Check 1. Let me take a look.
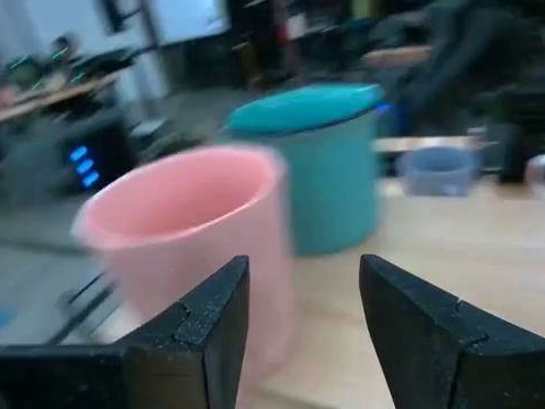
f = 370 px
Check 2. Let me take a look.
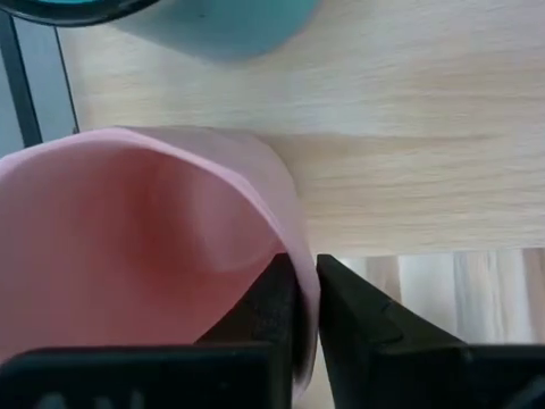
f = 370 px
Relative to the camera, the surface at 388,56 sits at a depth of 174 mm.
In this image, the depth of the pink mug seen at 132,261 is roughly 144 mm.
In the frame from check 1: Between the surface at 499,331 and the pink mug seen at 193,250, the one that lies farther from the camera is the pink mug seen at 193,250.
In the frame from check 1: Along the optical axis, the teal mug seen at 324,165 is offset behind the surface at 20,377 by 214 mm.
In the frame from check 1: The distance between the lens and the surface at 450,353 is 62 mm.
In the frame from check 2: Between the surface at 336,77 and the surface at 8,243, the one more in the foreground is the surface at 8,243.
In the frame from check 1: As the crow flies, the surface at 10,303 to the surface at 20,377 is 2639 mm.
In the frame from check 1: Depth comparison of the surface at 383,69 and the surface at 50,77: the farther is the surface at 50,77.
